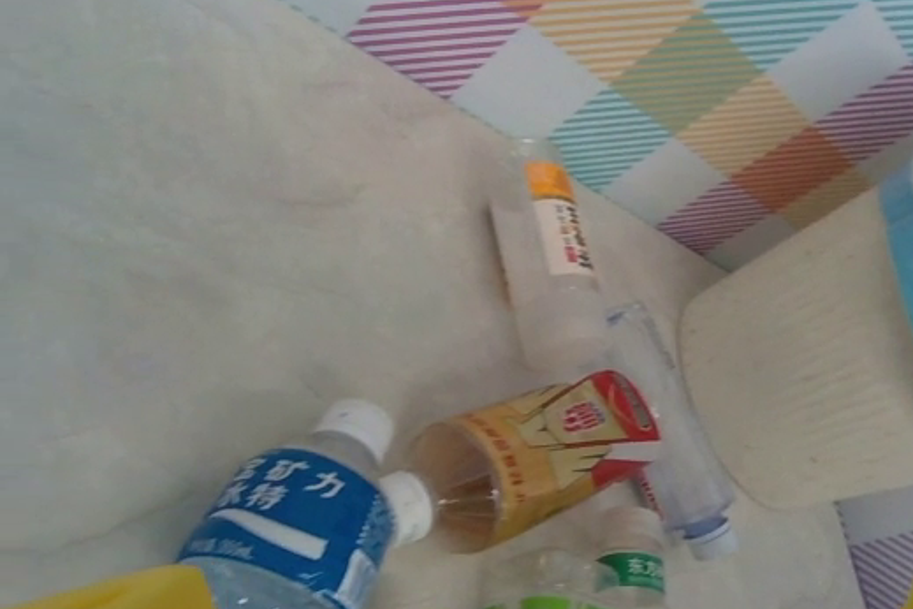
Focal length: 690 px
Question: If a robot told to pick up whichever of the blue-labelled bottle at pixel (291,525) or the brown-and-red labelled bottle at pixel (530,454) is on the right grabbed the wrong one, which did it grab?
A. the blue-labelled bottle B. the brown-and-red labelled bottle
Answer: A

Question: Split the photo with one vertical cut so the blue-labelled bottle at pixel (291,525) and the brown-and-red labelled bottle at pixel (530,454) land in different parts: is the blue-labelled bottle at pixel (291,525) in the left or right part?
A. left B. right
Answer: A

